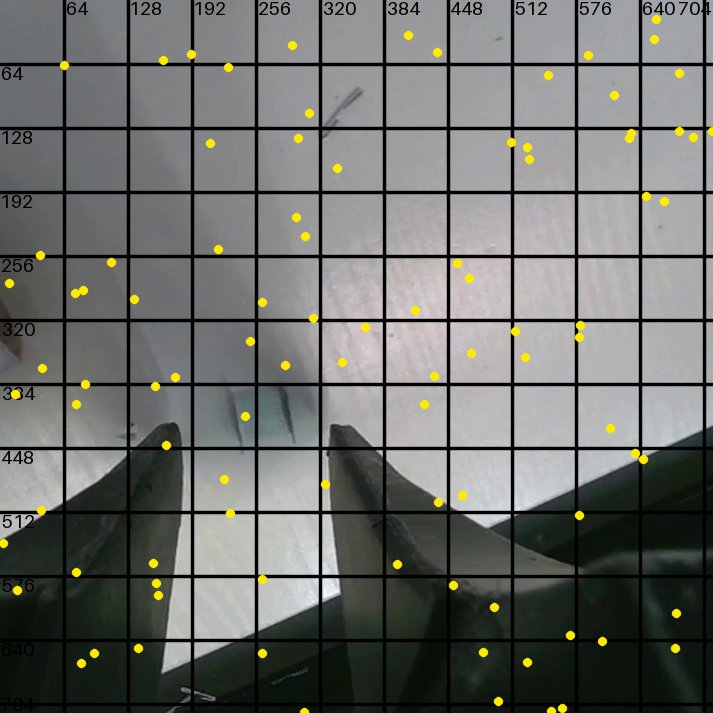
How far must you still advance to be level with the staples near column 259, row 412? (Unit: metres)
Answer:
Roughly 0.008 meters ahead of the tips.
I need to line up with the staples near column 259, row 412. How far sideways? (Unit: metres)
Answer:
0.001 meters to the right.
